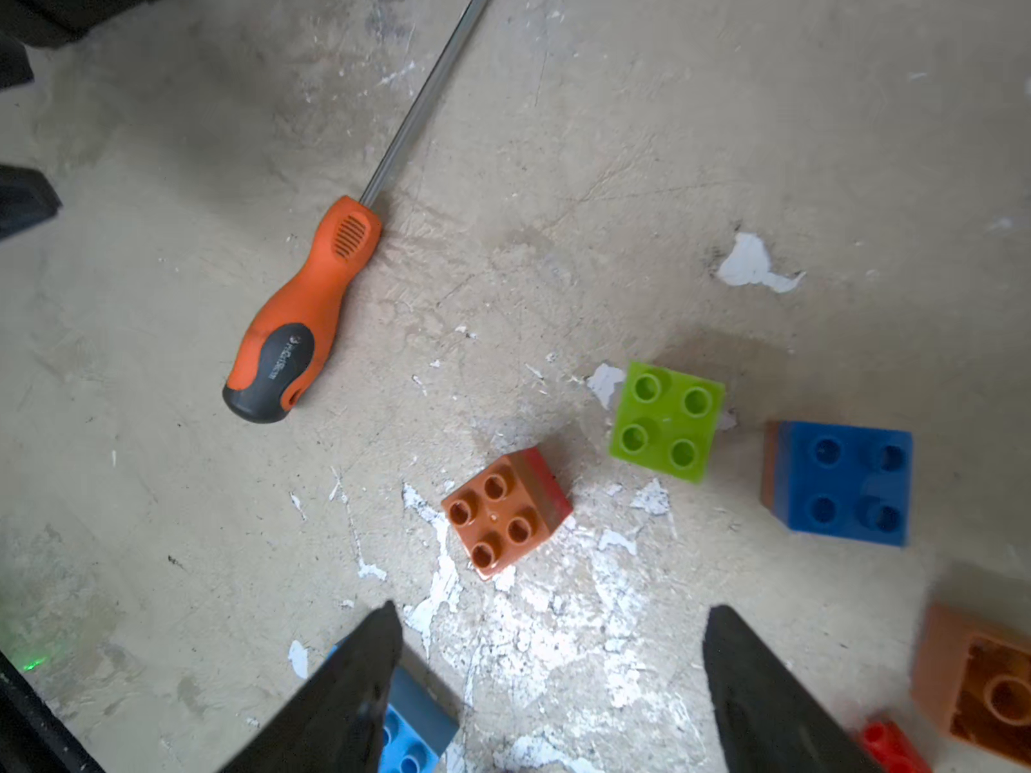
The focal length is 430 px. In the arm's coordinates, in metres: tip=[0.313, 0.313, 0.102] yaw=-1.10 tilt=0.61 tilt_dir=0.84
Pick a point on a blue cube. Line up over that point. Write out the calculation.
Blue cube: at (835, 487)
Going straight down, the gripper lands at: (603, 535)
Offset right in the picture ≈ 0.075 m
Offset up in the picture ≈ 0.026 m
Picture right, in the arm's axes = (cos(yaw), sin(yaw)) = (cos(-1.10), sin(-1.10)) = (0.454, -0.891)
Picture up, in the arm's axes = (-sin(yaw), cos(yaw)) = (0.891, 0.454)
Move = offset right × picture right + offset up × picture up = 0.075 × (0.454, -0.891) + 0.026 × (0.891, 0.454) = (0.057, -0.055) m
Target = tip + move = (0.313, 0.313) + (0.057, -0.055) = (0.370, 0.258) m
Distance to move = √(0.057² + (-0.055)²) = 0.079 m
Lined up already (within 0.02 m)? 0.079 ≥ 0.02, so no
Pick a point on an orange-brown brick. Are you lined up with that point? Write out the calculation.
Orange-brown brick: at (508, 508)
Going straight down, the gripper lands at: (603, 535)
Offset right in the picture ≈ -0.028 m
Offset up in the picture ≈ 0.015 m
Picture right, in the arm's axes = (cos(yaw), sin(yaw)) = (cos(-1.10), sin(-1.10)) = (0.454, -0.891)
Picture up, in the arm's axes = (-sin(yaw), cos(yaw)) = (0.891, 0.454)
Move = offset right × picture right + offset up × picture up = -0.028 × (0.454, -0.891) + 0.015 × (0.891, 0.454) = (0.001, 0.032) m
Target = tip + move = (0.313, 0.313) + (0.001, 0.032) = (0.314, 0.345) m
Distance to move = √(0.001² + 0.032²) = 0.032 m
Lined up (within 0.02 m)? 0.032 ≥ 0.02, so no
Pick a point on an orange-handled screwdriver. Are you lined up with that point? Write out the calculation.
Orange-handled screwdriver: at (289, 336)
Going straight down, the gripper lands at: (603, 535)
Offset right in the picture ≈ -0.137 m
Offset up in the picture ≈ 0.080 m
Picture right, in the arm's axes = (cos(yaw), sin(yaw)) = (cos(-1.10), sin(-1.10)) = (0.454, -0.891)
Picture up, in the arm's axes = (-sin(yaw), cos(yaw)) = (0.891, 0.454)
Move = offset right × picture right + offset up × picture up = -0.137 × (0.454, -0.891) + 0.080 × (0.891, 0.454) = (0.009, 0.158) m
Target = tip + move = (0.313, 0.313) + (0.009, 0.158) = (0.322, 0.471) m
Distance to move = √(0.009² + 0.158²) = 0.158 m
Lined up (within 0.02 m)? 0.158 ≥ 0.02, so no
